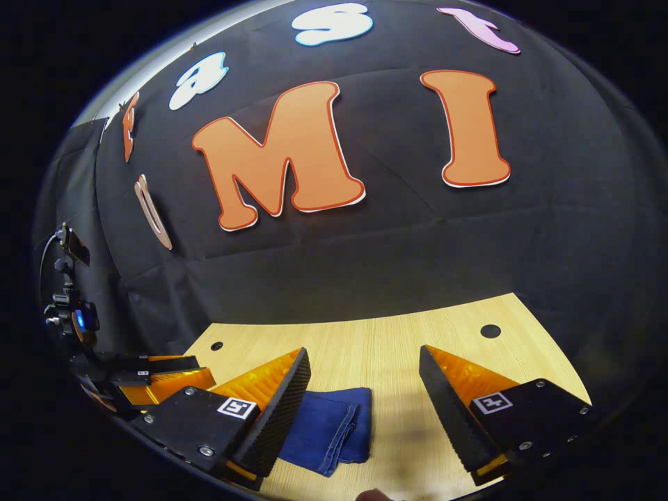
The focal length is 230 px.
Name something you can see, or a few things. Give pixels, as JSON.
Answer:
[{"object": "jeans", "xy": [328, 428]}]

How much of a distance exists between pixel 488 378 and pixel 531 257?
0.53 metres

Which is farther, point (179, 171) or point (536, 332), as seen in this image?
point (179, 171)

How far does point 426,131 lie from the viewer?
0.33 m

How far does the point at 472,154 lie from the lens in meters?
0.33

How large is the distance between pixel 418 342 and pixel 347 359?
17.2cm

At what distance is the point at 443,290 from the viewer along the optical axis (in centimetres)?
49.5

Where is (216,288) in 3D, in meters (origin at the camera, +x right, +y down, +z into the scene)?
(-0.386, 0.136, 0.647)

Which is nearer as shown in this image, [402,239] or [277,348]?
[402,239]

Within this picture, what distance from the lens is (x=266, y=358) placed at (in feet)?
1.74

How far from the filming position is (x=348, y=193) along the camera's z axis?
414mm

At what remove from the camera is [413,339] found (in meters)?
0.46

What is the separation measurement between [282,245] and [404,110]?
414 mm

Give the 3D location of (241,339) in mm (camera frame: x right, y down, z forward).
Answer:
(-314, 331, 641)

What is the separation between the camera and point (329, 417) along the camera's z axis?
0.30m

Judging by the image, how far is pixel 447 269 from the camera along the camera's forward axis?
1.520 ft

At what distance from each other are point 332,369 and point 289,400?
41.0 cm

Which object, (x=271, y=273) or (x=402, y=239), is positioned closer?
(x=402, y=239)
